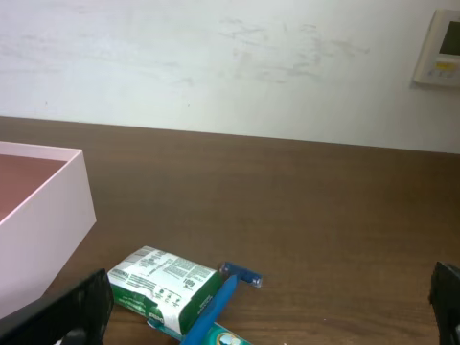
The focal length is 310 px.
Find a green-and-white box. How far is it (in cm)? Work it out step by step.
Position in the image: (165, 287)
Opposite edges: (145, 317), (176, 256)
Size in the image = √((176 − 145)² + (317 − 256)²) = 68 px
Physical size ≈ 5.4 cm
Depth = focal length × physical size / size in the image = 310 × 5.4 / 68 = 24.6 cm
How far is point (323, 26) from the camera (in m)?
0.533
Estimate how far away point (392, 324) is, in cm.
28.3
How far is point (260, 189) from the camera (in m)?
0.460
